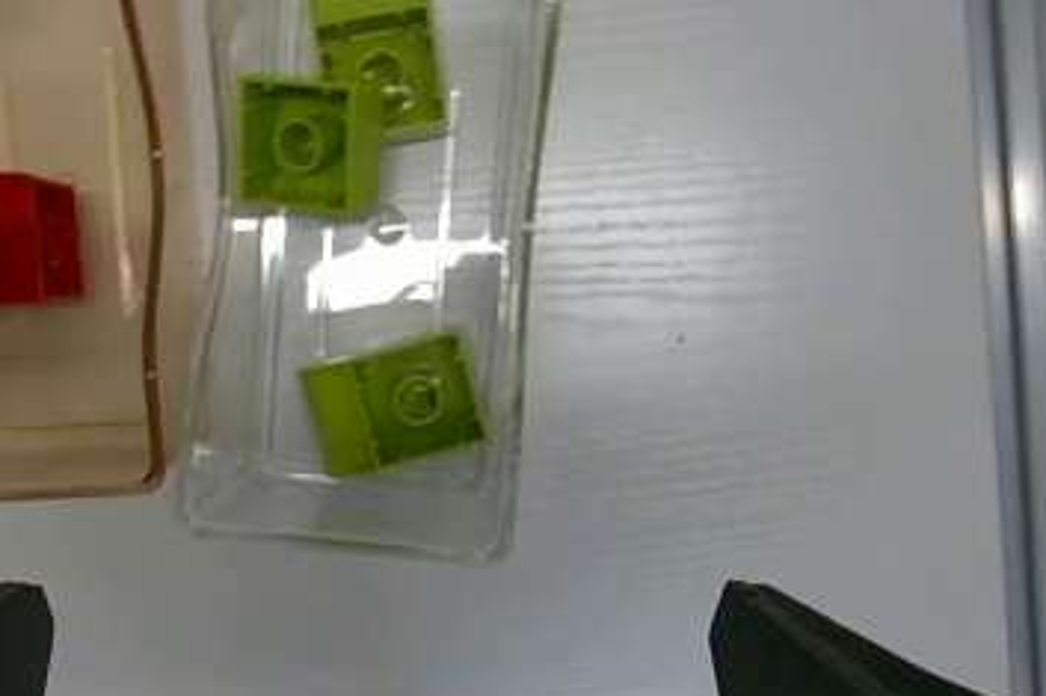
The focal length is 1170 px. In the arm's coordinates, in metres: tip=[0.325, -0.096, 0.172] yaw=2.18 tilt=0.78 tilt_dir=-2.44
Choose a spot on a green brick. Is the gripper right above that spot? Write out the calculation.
Green brick: at (401, 404)
Going straight down, the gripper lands at: (443, 463)
Error right in the picture ≈ -0.010 m
Error up in the picture ≈ 0.018 m
Picture right, in the arm's axes = (cos(yaw), sin(yaw)) = (cos(2.18), sin(2.18)) = (-0.572, 0.820)
Picture up, in the arm's axes = (-sin(yaw), cos(yaw)) = (-0.820, -0.572)
Move = error right · picture right + error up · picture up = -0.010 · (-0.572, 0.820) + 0.018 · (-0.820, -0.572) = (-0.009, -0.018) m
Goal = tip + move = (0.325, -0.096) + (-0.009, -0.018) = (0.316, -0.114) m
Length of the move = √((-0.009)² + (-0.018)²) = 0.02012 m
Lined up (within 0.02 m)? 0.02012 ≥ 0.02, so no
